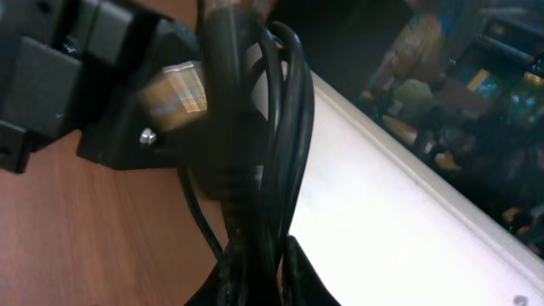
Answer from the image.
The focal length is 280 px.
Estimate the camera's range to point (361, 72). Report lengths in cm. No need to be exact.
129cm

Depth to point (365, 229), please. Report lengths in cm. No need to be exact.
64cm

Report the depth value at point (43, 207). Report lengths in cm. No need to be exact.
53cm

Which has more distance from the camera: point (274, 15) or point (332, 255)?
Point (274, 15)

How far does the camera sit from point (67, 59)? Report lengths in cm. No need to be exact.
8cm

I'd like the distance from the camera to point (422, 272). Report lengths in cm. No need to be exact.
55cm

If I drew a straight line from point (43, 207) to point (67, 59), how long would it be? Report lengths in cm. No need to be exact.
60cm

